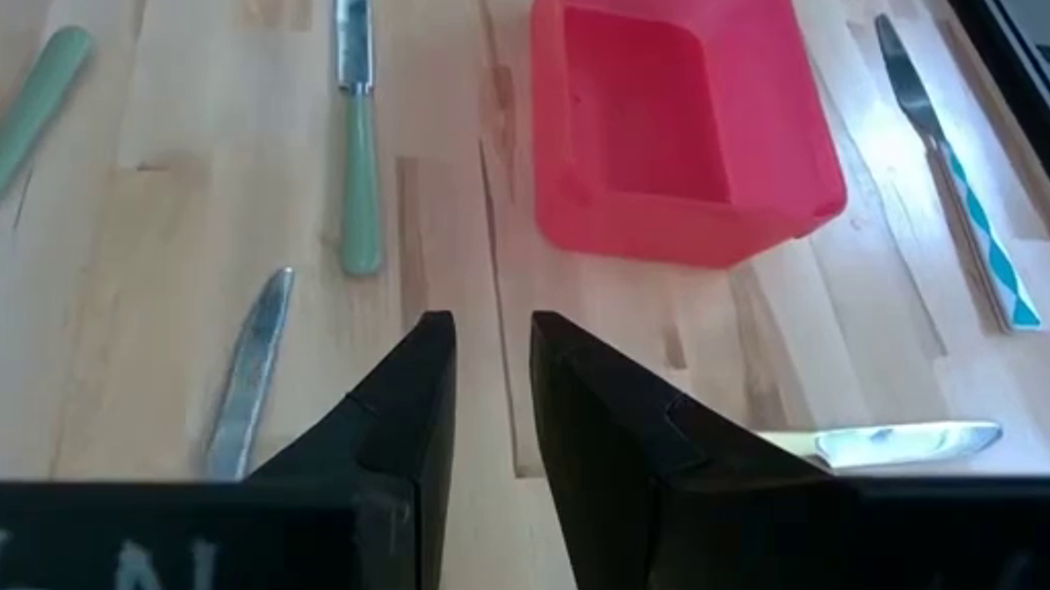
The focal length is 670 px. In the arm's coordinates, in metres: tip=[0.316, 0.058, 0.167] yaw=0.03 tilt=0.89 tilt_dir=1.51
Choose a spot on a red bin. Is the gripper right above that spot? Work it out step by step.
Red bin: at (685, 156)
Going straight down, the gripper lands at: (419, 501)
Offset right in the image ≈ 0.142 m
Offset up in the image ≈ 0.180 m
Image right, in the arm's axes = (cos(yaw), sin(yaw)) = (cos(0.03), sin(0.03)) = (1.000, 0.030)
Image up, in the arm's axes = (-sin(yaw), cos(yaw)) = (-0.030, 1.000)
Move = offset right × image right + offset up × image up = 0.142 × (1.000, 0.030) + 0.180 × (-0.030, 1.000) = (0.137, 0.184) m
New position = tip + move = (0.316, 0.058) + (0.137, 0.184) = (0.453, 0.242) m
Length of the move = √(0.137² + 0.184²) = 0.229 m
Lined up (within 0.02 m)? 0.229 ≥ 0.02, so no
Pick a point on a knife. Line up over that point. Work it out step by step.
Knife: at (1016, 311)
Going straight down, the gripper lands at: (419, 501)
Offset right in the image ≈ 0.309 m
Offset up in the image ≈ 0.097 m
Image right, in the arm's axes = (cos(yaw), sin(yaw)) = (cos(0.03), sin(0.03)) = (1.000, 0.030)
Image up, in the arm's axes = (-sin(yaw), cos(yaw)) = (-0.030, 1.000)
Move = offset right × image right + offset up × image up = 0.309 × (1.000, 0.030) + 0.097 × (-0.030, 1.000) = (0.306, 0.106) m
New position = tip + move = (0.316, 0.058) + (0.306, 0.106) = (0.622, 0.164) m
Length of the move = √(0.306² + 0.106²) = 0.324 m
Lined up before moving (within 0.02 m)? 0.324 ≥ 0.02, so no
